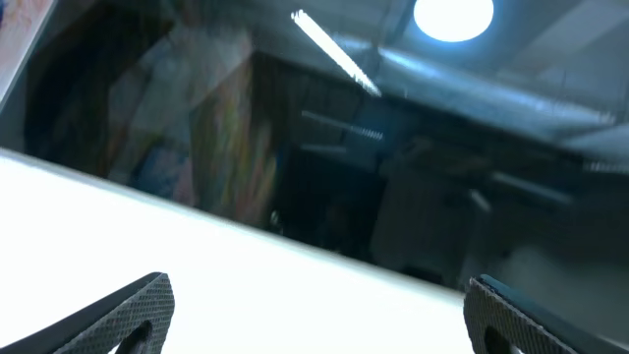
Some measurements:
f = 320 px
**Question:** Which one is more in the foreground, pixel (x=253, y=138) or pixel (x=564, y=336)? Tell me briefly.
**Answer:** Pixel (x=564, y=336) is nearer the lens.

**Question:** Of pixel (x=216, y=119) and pixel (x=180, y=279), which is a longer way from the camera? Tell me briefly.
**Answer:** Pixel (x=216, y=119) lies farther out.

**Question:** Relative to pixel (x=279, y=318), how far back does pixel (x=387, y=163) sit? Tell me briefly.
**Answer:** 0.69 metres.

